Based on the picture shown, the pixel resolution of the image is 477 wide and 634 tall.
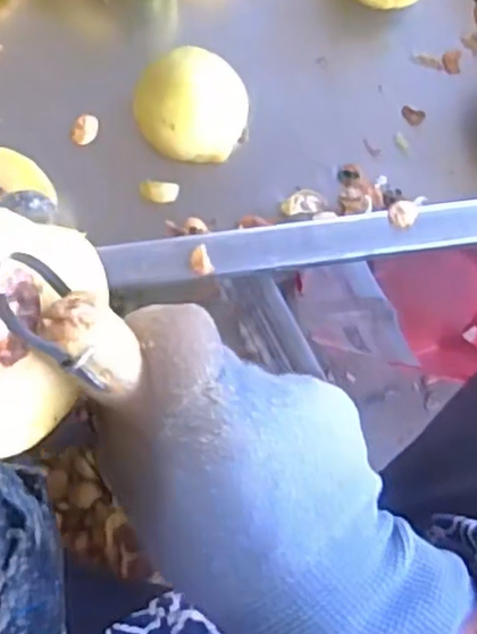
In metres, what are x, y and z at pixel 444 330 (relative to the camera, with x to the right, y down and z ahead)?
(0.181, 0.011, 0.686)

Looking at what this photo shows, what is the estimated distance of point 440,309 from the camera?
2.234ft

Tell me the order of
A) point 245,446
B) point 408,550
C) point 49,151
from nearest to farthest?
1. point 245,446
2. point 408,550
3. point 49,151

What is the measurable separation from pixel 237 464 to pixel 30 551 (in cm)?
6.1

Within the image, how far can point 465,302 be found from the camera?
2.198ft

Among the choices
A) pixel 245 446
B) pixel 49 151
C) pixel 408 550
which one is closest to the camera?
pixel 245 446

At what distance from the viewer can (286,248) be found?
38.2 centimetres

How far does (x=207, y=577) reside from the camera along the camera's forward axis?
23.1 cm

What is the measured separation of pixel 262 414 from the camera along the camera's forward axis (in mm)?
226

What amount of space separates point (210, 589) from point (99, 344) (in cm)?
7.9

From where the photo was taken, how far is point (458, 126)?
1.460ft

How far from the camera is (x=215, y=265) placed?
379mm

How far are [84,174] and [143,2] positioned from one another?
0.112m

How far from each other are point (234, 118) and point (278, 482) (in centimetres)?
26.1

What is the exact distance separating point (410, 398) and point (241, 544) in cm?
59.6

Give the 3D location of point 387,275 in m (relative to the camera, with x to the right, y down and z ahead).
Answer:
(0.133, -0.039, 0.687)

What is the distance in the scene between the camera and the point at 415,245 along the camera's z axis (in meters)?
0.386

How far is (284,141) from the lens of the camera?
17.31 inches

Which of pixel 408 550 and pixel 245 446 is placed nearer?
pixel 245 446

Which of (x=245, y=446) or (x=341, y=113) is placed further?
(x=341, y=113)

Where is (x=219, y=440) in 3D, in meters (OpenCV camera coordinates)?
(-0.005, 0.034, 0.217)
